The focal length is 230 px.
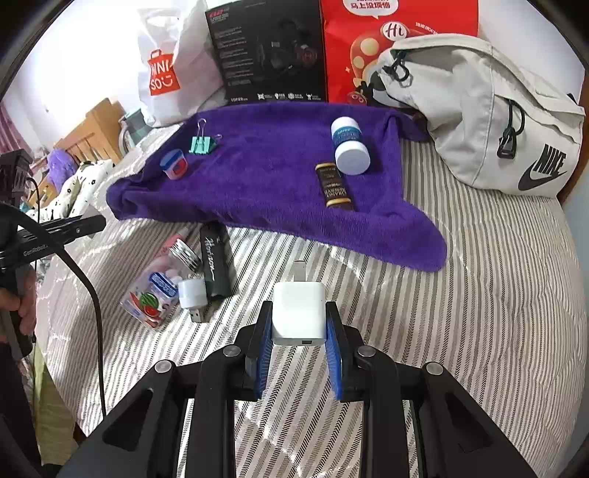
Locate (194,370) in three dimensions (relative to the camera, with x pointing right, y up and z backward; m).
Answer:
(-0.039, -0.045, -0.068)

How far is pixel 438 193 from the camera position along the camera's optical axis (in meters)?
0.211

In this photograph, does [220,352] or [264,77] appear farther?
[264,77]

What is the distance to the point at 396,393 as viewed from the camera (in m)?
0.054

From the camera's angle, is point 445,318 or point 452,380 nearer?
point 452,380

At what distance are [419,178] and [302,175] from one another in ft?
0.448

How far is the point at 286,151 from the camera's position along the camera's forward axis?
265mm

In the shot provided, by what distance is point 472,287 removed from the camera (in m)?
0.153

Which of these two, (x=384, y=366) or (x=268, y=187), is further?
(x=268, y=187)

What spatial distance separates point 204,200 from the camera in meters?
0.190

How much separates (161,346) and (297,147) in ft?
0.875

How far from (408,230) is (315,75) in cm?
31.7

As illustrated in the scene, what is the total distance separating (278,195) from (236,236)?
0.059 metres

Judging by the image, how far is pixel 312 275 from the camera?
0.589 ft

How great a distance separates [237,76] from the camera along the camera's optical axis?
0.329 m

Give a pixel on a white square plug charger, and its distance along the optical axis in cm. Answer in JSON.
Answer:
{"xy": [299, 316], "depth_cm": 10.4}

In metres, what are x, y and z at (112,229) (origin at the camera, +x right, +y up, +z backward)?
(-0.274, 0.029, -0.248)

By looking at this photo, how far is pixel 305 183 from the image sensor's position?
230 mm
